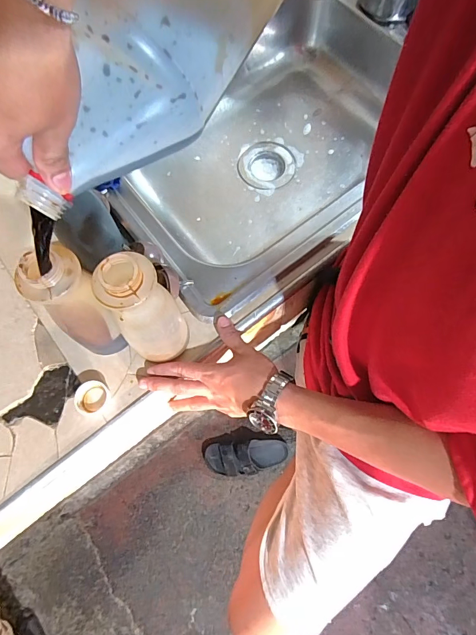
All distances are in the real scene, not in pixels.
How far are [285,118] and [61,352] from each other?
636mm

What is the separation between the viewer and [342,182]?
730 mm

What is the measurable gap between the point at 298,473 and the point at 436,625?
0.991 metres

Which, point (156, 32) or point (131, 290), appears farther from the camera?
point (131, 290)

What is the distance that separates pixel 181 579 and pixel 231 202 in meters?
1.102

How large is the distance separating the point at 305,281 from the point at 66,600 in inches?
47.73

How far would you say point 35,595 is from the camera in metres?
1.092

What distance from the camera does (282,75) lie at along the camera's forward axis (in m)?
0.785

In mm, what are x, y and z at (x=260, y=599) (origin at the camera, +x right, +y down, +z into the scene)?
(30, 368, 494)

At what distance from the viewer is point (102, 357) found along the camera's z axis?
1.632 feet

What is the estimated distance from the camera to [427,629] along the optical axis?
3.568ft

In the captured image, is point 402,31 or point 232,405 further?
point 402,31

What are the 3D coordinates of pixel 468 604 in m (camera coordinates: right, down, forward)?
(0.678, 0.844, 1.114)

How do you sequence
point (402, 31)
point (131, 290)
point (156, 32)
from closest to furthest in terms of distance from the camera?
point (156, 32), point (131, 290), point (402, 31)

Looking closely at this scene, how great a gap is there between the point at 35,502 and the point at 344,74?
91.2 cm

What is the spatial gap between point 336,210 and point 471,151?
1.118 ft

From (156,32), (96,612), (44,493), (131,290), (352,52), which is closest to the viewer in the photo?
(156,32)

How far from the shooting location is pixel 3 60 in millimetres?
188

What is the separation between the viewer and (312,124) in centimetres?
78.0

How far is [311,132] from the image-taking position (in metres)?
0.776

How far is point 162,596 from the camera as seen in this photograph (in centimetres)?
112.6

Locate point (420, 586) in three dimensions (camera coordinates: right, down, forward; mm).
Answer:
(545, 801, 1130)
